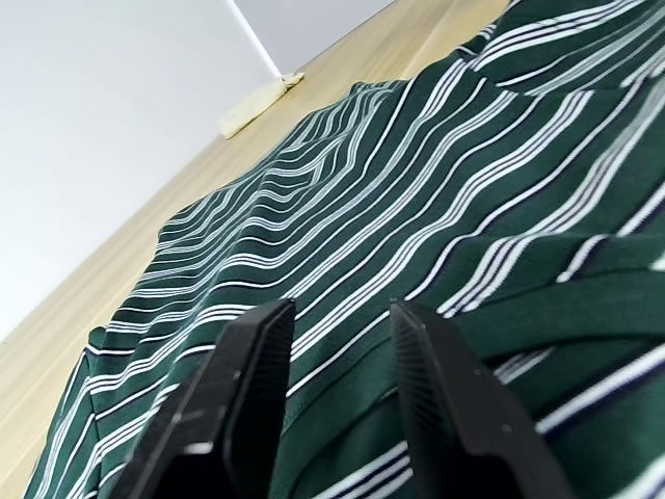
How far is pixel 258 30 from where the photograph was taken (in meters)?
0.804

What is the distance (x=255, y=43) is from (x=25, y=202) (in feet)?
2.128

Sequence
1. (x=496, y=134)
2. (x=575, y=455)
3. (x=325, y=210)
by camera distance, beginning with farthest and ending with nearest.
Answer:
1. (x=325, y=210)
2. (x=496, y=134)
3. (x=575, y=455)

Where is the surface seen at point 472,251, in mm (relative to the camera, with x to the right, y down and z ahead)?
(52, -7, 121)

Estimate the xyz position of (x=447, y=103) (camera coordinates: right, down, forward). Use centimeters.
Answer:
(7.1, -10.9, 20.5)

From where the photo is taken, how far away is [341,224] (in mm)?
198

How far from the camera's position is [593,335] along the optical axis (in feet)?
0.263

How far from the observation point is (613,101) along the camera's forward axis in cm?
13.2

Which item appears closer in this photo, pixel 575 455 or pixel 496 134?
pixel 575 455

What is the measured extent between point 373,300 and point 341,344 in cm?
2.5

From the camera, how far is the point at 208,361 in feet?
0.213

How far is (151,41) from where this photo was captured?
0.672m

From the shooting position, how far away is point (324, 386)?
4.94 inches

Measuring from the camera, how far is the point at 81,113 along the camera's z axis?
0.585 m

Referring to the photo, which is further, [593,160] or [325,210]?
[325,210]

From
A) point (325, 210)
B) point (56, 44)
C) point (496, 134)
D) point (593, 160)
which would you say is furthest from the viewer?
point (56, 44)

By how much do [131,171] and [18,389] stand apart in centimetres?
47.0

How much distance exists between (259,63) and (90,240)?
609mm

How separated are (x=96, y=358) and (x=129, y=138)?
1.899ft

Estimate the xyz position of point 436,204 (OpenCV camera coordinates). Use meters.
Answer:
(0.050, -0.033, 0.160)

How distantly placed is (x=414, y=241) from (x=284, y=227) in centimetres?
11.9

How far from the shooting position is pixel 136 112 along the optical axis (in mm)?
656

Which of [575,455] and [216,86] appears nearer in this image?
[575,455]
